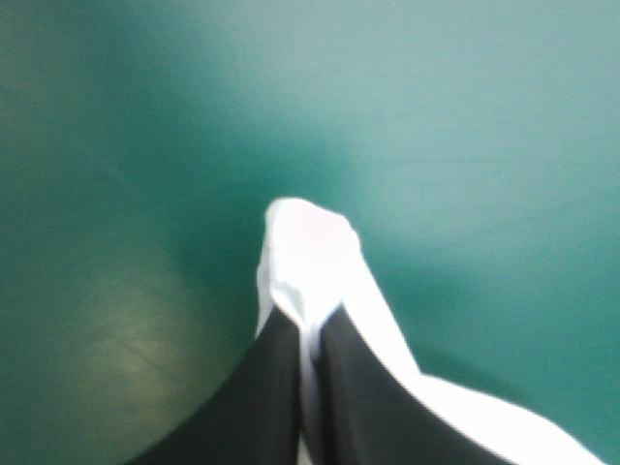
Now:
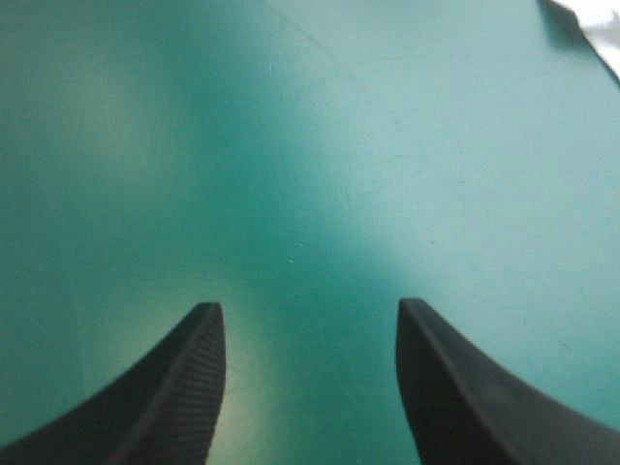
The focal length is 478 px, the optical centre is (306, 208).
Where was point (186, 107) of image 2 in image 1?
out of view
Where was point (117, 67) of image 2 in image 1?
out of view
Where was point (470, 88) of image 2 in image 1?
[433, 243]
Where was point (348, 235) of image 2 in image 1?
out of view
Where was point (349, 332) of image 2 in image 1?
out of view
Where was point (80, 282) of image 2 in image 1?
out of view
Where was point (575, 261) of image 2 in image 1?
out of view
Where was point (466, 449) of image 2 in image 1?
on the gripper
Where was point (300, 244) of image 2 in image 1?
out of view
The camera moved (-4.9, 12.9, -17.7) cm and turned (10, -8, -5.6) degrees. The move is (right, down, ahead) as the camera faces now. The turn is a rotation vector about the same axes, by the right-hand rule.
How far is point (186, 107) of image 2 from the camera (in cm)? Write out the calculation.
Match in image 1: out of view, so can't triangulate
Depth by eye ≈ 36.1 cm
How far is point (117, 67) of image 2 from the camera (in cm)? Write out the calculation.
Match in image 1: out of view, so can't triangulate
Depth by eye ≈ 37.2 cm
